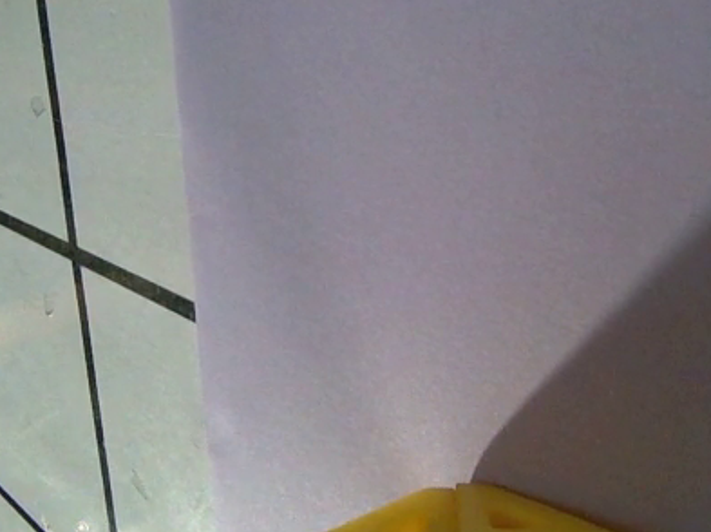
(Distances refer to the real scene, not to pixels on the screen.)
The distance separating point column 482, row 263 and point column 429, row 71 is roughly 2 cm.
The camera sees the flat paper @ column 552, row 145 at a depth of 7 cm.
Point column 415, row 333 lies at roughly 9 cm from the camera.
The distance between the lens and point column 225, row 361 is 13 cm.
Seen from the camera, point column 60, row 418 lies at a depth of 19 cm.
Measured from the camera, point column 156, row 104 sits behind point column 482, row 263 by 4 cm.
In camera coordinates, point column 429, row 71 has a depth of 8 cm.
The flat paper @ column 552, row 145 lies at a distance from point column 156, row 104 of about 7 cm.
